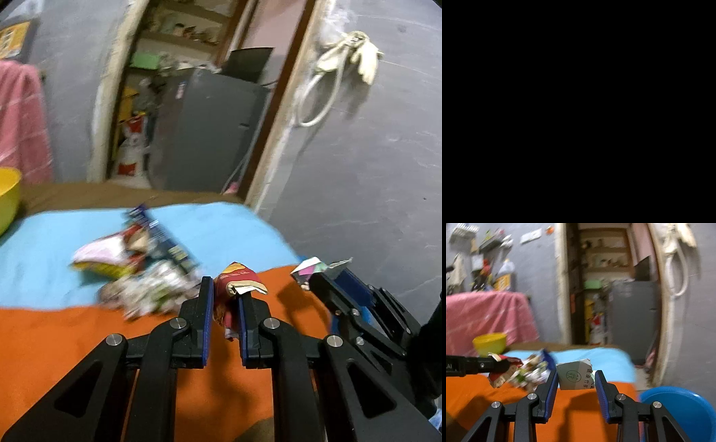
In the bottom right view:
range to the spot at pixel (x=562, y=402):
14.8 cm.
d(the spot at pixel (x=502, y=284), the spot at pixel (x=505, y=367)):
67.0 cm.
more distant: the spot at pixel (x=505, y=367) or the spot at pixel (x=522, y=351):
The spot at pixel (x=522, y=351).
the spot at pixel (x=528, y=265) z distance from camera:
74.1 cm.
